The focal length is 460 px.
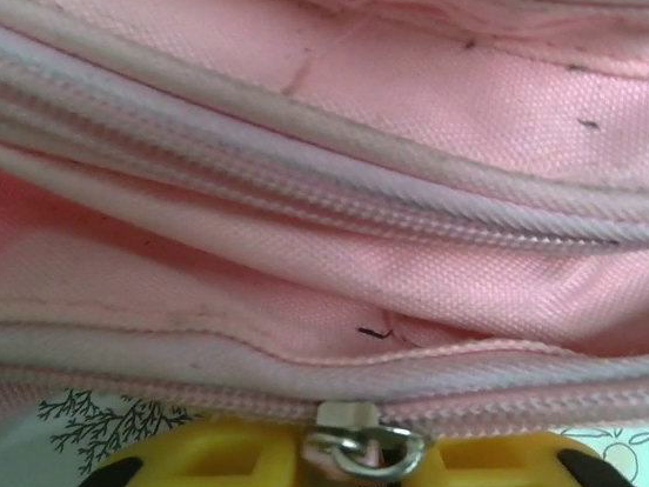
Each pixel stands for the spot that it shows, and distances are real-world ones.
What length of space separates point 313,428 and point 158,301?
3.5 cm

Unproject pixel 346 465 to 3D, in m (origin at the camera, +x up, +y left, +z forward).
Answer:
(-0.034, -0.003, 0.070)

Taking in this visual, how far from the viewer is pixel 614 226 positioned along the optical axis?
7.2 cm

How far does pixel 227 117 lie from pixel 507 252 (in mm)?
51

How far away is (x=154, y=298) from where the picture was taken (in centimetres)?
8.4

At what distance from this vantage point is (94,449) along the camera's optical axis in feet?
0.307

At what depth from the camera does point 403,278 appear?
0.076 m

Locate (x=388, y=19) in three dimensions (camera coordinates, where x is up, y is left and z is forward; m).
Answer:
(0.041, -0.012, 0.082)

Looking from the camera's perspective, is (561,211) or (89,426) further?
(89,426)

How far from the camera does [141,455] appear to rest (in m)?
0.066

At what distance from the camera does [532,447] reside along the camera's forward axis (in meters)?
0.066

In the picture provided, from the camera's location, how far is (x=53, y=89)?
7.1 centimetres

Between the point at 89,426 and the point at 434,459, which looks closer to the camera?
the point at 434,459

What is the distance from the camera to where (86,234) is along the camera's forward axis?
0.295 feet

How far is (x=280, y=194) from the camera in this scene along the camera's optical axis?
7.4 cm

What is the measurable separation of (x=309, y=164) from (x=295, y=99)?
11 mm

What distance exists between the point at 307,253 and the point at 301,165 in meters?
0.015

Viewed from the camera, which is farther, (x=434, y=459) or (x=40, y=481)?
(x=40, y=481)

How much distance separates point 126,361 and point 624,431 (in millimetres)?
107

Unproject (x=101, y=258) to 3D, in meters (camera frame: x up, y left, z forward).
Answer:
(-0.003, 0.042, 0.088)

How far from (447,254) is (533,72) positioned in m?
0.036
